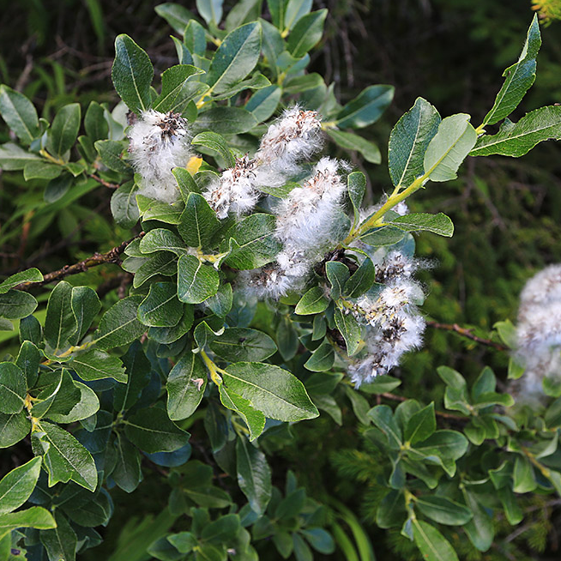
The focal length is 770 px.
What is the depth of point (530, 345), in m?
0.366
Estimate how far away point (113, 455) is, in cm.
29.6
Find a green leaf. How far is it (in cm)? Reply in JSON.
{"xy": [530, 131], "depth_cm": 24.8}
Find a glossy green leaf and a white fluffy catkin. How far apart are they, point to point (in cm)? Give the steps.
Glossy green leaf: at (269, 390), depth ≈ 25.6 cm
White fluffy catkin: at (300, 232), depth ≈ 26.4 cm
Gap in the image plane ≈ 5.4 cm
Depth gap = 26.4 − 25.6 = 0.8 cm
Straight-line distance = √(gap in the image plane² + depth gap²) = √(5.4² + 0.8²) = 5.5 cm
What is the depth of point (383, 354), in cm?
29.0
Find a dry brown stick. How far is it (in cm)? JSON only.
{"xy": [81, 266], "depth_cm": 30.3}
